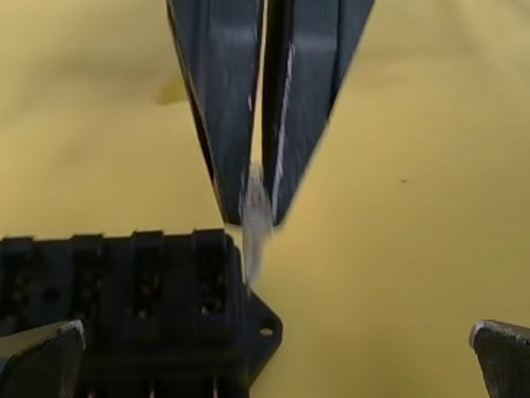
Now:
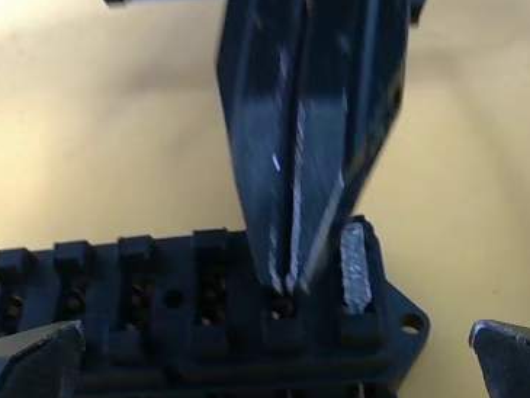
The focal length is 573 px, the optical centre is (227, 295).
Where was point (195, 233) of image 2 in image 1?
[74, 236]
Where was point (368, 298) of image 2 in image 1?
[222, 301]
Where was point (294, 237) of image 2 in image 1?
moved
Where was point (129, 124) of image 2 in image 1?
[23, 131]
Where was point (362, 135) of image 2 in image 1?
moved
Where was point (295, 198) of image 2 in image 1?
moved
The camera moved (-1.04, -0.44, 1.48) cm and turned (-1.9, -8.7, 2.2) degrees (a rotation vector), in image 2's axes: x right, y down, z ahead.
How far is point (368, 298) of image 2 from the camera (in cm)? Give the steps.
Same point in image 1: (222, 301)
Lens distortion: small
With the camera's turn undone = (222, 301) rotated by (1.9, 8.7, -2.2) degrees = (309, 280)
Shift in x = 309 − 368 = -59 px
Pixels from centre = 309 − 227 = 82 px
Depth = (focal length × move right − pixels from centre × move ahead) ÷ shift = (573 × (-1.04) − 82 × 1.48) ÷ (-59) = (-595.92 − 121.36) ÷ (-59) = -717.28 ÷ (-59) = 12.2 cm
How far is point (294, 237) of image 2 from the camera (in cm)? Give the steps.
Same point in image 1: it moved, so can't triangulate
Estimated depth ≈ 9.5 cm
